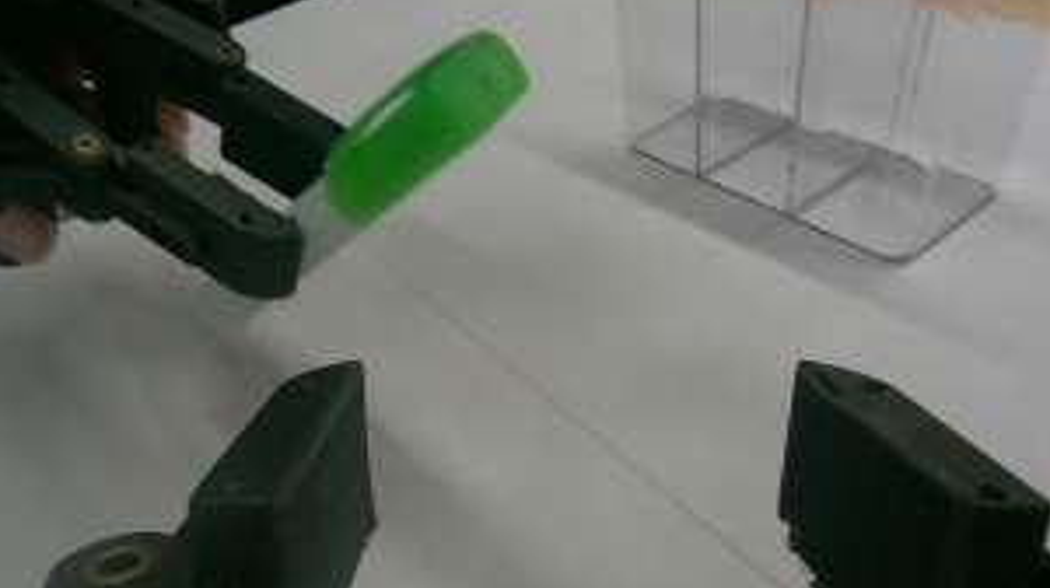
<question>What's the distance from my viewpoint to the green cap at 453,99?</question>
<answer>135 mm</answer>
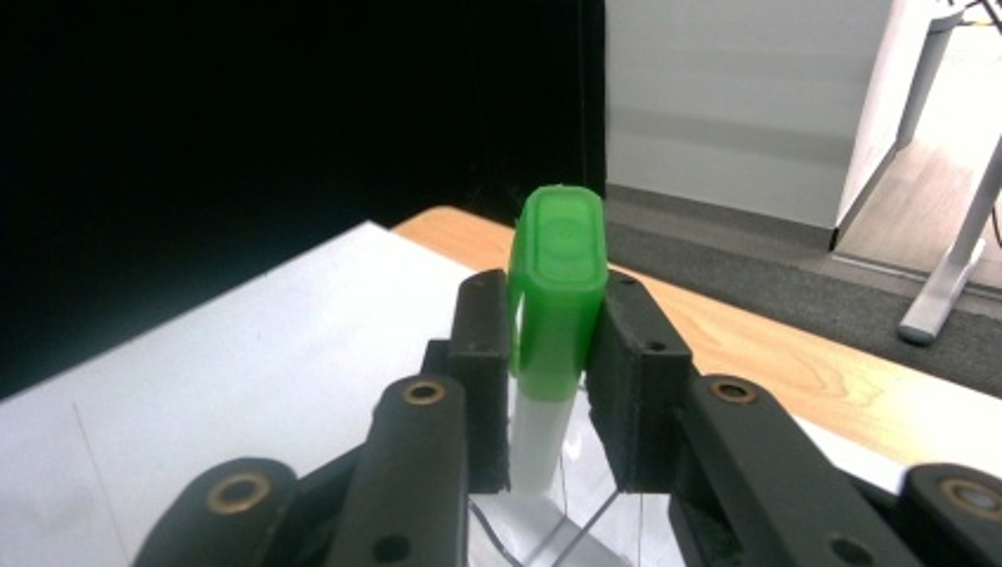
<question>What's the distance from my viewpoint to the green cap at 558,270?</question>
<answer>90 mm</answer>
